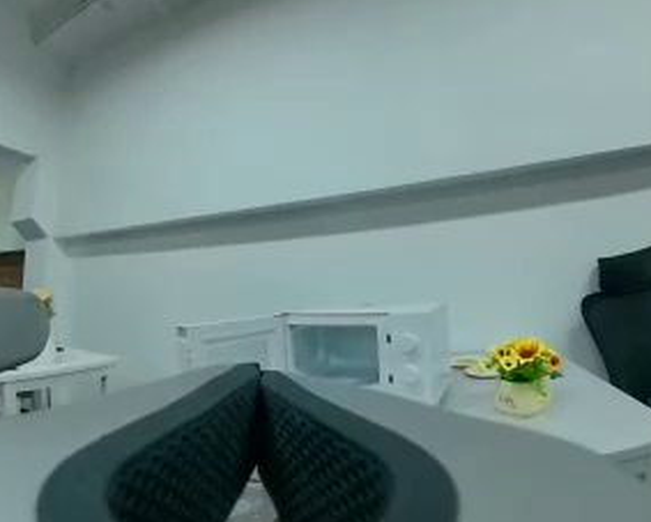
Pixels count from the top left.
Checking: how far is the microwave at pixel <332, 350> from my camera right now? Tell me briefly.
The depth of the microwave at pixel <332, 350> is 1283 mm.
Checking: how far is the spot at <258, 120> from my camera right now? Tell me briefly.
The depth of the spot at <258, 120> is 1702 mm.
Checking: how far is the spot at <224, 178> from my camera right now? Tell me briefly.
The depth of the spot at <224, 178> is 1752 mm.
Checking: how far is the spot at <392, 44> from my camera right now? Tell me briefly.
The depth of the spot at <392, 44> is 1497 mm.
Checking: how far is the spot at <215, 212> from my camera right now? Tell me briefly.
The depth of the spot at <215, 212> is 1760 mm.
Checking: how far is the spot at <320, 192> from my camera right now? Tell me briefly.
The depth of the spot at <320, 192> is 1587 mm.
